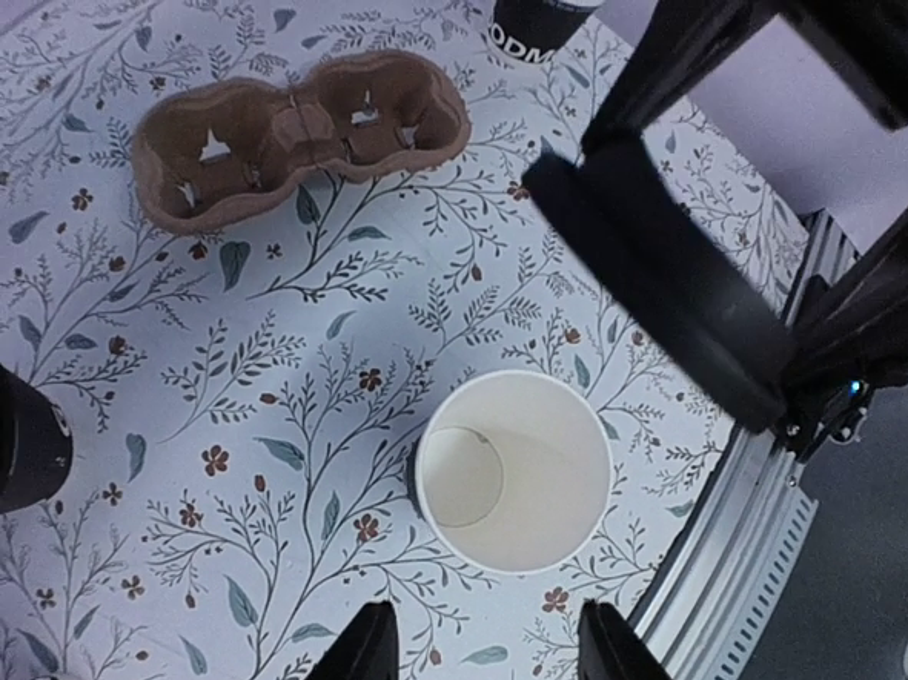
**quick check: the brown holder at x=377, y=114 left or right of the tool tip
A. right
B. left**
B.

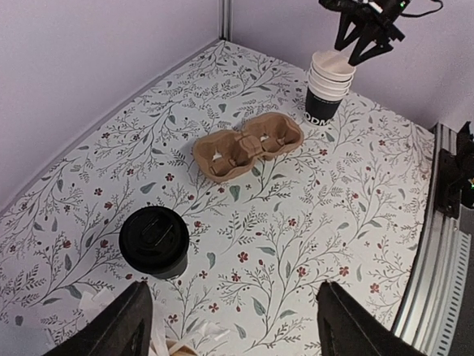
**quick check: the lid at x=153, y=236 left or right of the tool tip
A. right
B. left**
B.

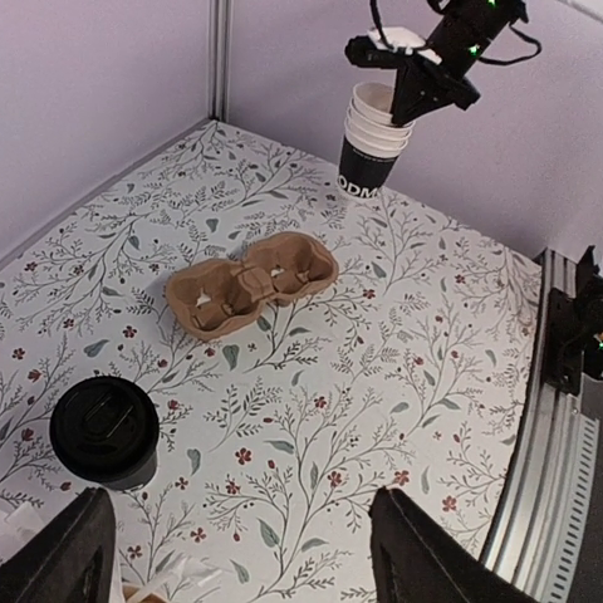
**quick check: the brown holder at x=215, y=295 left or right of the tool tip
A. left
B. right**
A.

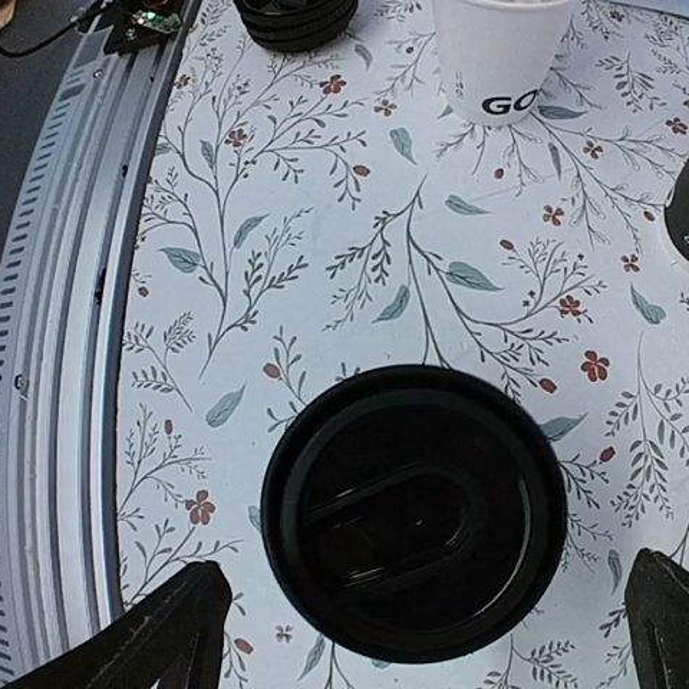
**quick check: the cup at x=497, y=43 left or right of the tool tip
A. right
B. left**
A.

